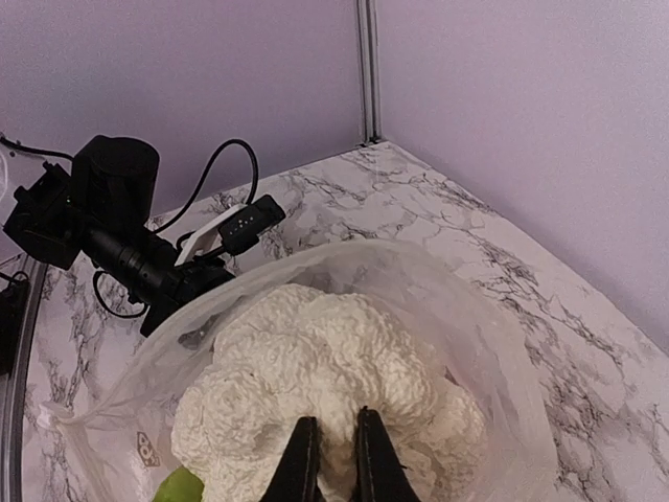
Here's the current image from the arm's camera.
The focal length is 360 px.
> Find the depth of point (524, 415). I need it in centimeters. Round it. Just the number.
27
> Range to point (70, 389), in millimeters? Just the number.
326
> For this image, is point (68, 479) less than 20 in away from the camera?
Yes
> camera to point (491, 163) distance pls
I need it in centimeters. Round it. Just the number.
50
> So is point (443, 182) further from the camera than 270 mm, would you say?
Yes
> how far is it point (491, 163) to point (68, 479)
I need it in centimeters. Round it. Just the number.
67
